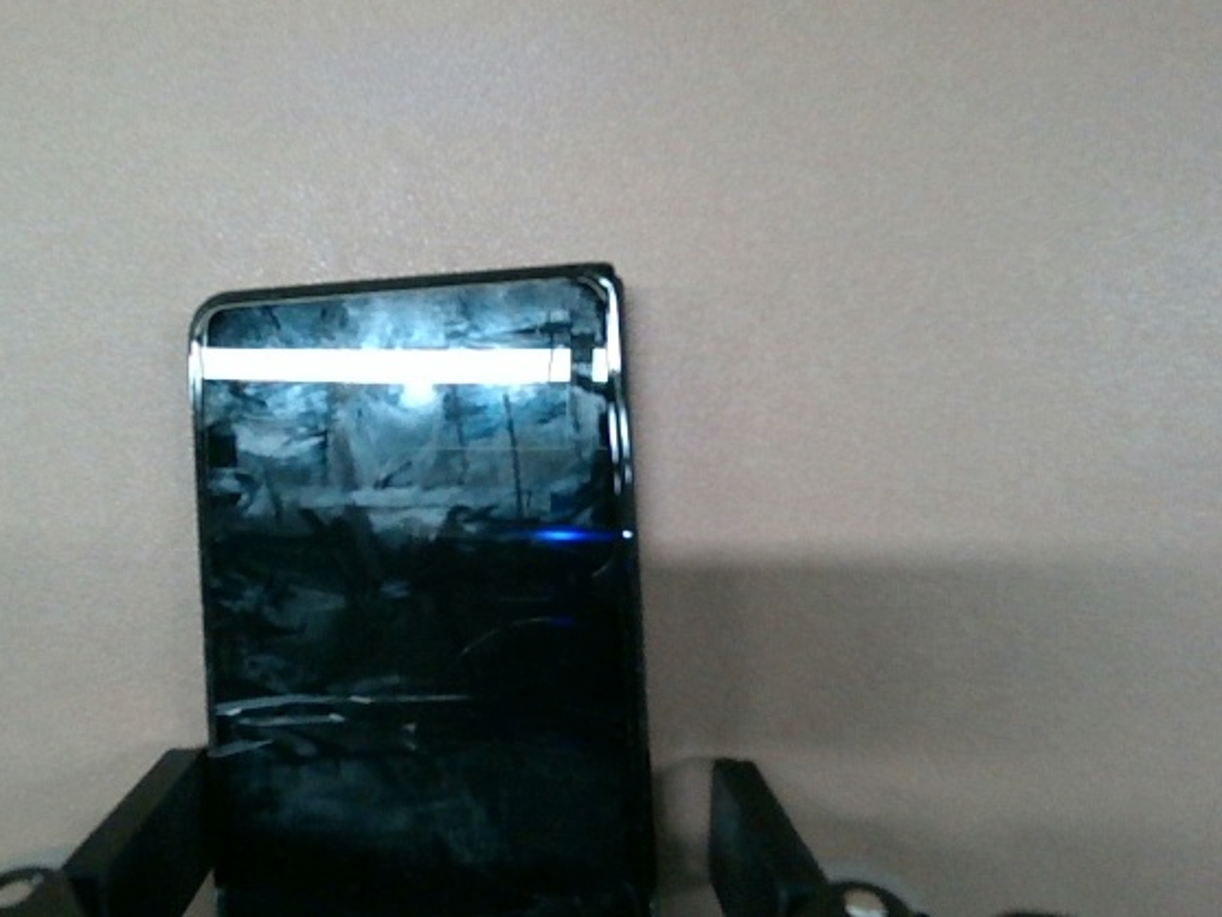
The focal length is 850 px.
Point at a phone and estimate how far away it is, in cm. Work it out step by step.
Position in the image: (428, 764)
Edge pixels: (208, 646), (639, 625)
Size in the image = √((639 − 208)² + (646 − 625)²) = 432 px
Physical size ≈ 7.2 cm
Depth = focal length × physical size / size in the image = 850 × 7.2 / 432 = 14.2 cm
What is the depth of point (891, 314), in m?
0.14
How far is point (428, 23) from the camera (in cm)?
14.5
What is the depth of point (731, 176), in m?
0.14
